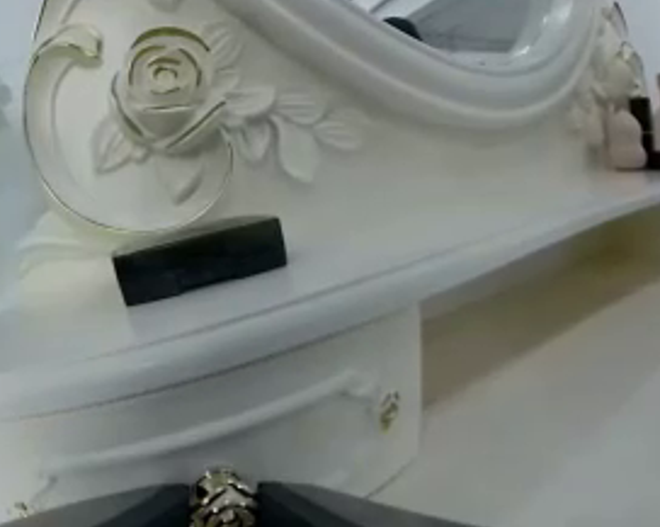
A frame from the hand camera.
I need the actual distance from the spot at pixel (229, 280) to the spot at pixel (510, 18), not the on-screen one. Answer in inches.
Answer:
Around 15.6 in
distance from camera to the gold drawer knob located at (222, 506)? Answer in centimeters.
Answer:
Around 8.9 cm
